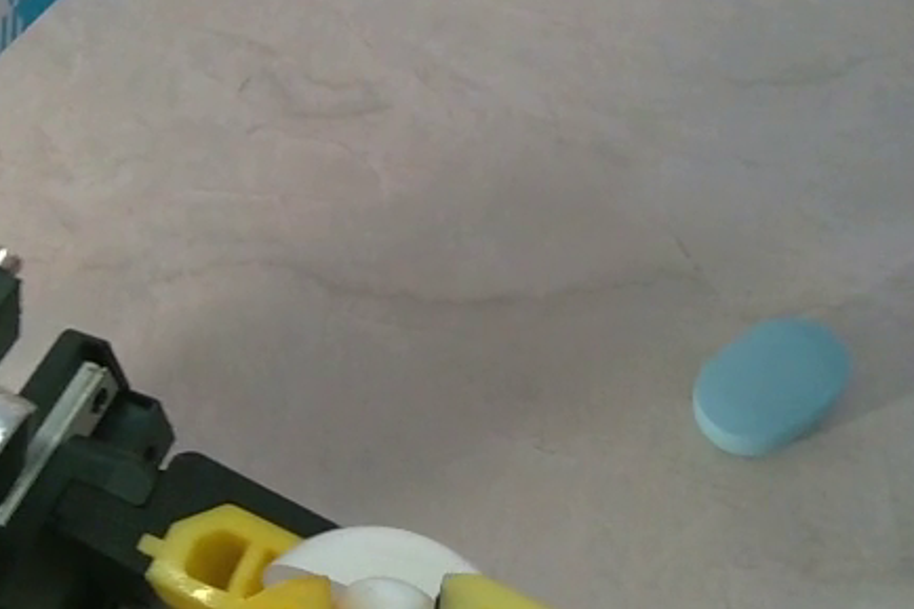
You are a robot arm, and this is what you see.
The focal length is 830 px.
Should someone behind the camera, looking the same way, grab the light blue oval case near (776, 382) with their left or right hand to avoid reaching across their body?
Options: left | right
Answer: right
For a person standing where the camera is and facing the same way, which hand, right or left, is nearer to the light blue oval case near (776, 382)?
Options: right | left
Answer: right
